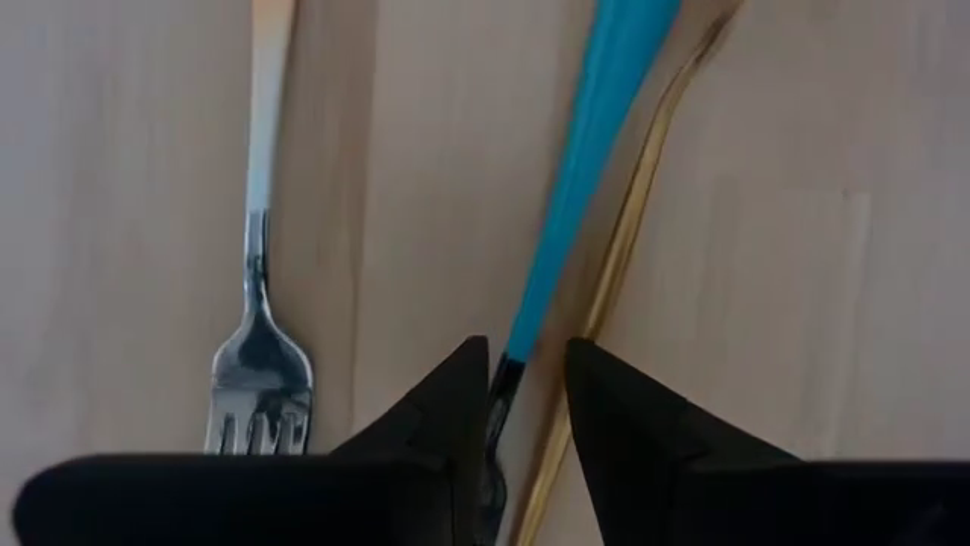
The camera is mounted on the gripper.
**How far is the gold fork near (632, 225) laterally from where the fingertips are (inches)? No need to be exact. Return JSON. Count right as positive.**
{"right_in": 1}

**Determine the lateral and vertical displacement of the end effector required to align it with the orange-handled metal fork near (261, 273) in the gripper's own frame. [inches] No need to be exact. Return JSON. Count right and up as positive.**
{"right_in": -3, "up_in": 1}

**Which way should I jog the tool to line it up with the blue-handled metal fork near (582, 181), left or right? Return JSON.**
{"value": "right"}

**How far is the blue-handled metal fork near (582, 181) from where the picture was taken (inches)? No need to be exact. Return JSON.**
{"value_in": 5}

